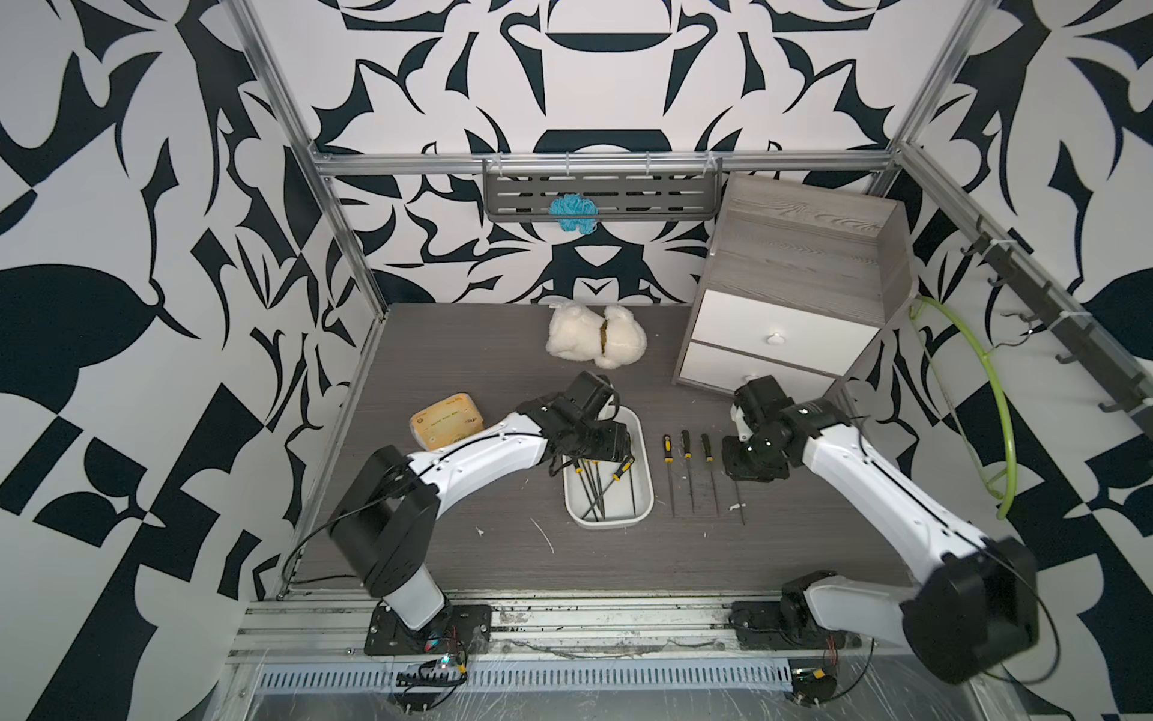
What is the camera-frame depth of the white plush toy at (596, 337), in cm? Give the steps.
Real span ≈ 23.3 cm
Opposite edges: (546, 337), (647, 337)
Apparent span = 647 − 546 = 101 px
Focal length ≈ 460 px
Depth = focal length × real span ÷ apparent span = 460 × 23.3 ÷ 101 = 106.1 cm
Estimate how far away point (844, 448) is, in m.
0.535
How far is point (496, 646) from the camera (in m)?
0.736
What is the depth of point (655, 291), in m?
1.242
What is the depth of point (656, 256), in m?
1.146
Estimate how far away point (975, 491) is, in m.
0.705
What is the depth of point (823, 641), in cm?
73.7
